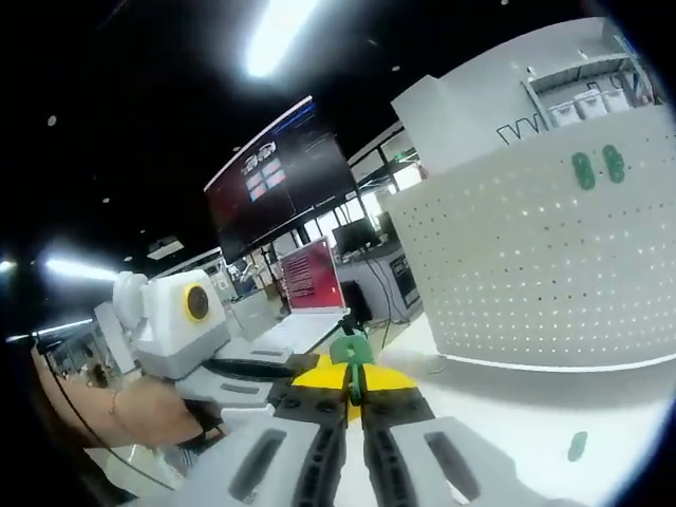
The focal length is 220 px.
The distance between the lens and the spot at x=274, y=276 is four hundred forty-one centimetres.
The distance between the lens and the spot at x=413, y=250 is forty-one centimetres.
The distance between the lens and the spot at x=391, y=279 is two hundred fifty-five centimetres.
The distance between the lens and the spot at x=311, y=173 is fifty-nine centimetres.
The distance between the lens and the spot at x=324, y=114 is fifty-five centimetres.
